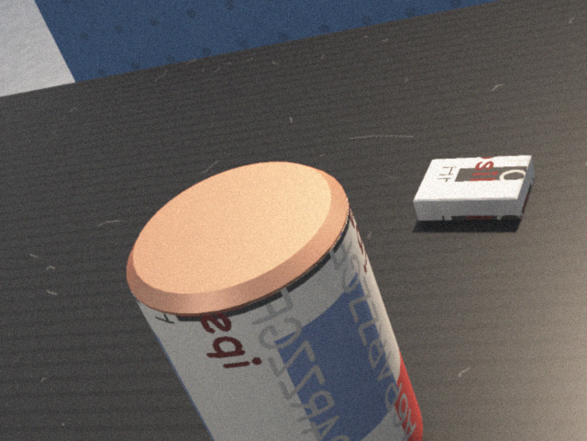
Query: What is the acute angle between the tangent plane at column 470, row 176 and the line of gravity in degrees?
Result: 90
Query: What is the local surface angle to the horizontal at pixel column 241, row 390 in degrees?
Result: 90
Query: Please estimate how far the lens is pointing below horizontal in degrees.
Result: 33
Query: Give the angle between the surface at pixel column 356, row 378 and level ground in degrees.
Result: 90
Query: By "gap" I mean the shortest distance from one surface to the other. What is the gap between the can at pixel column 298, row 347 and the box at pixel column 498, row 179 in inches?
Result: 4.0
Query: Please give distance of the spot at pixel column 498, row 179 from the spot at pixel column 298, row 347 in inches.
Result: 7.6
